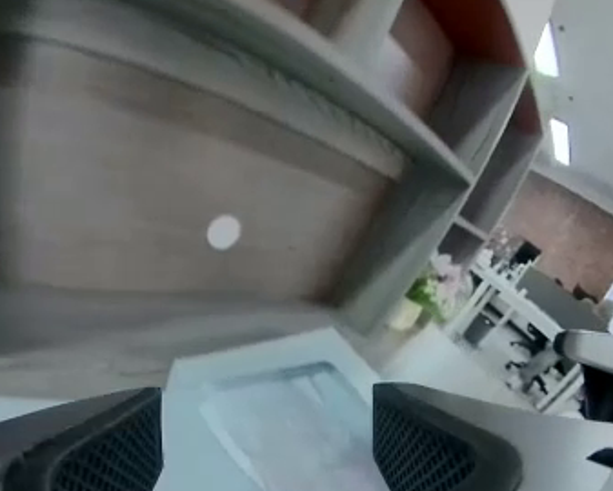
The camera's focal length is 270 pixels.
1. how far away is the spot at (110, 244) from the camera in this shot
[cm] Roughly is fine. Tell me briefly.
Roughly 28cm.
2. Compute the depth of the spot at (273, 120) in camera coordinates. [cm] Roughly is fine. Tell me briefly.
Around 32cm.
3. camera to the spot at (341, 80) longer than camera to the spot at (233, 339)? (Y/N)
N
4. Tell me how far into the scene the spot at (259, 20) sits, measured from the camera. [cm] Roughly is fine. Tell me briefly.
Maybe 15cm.
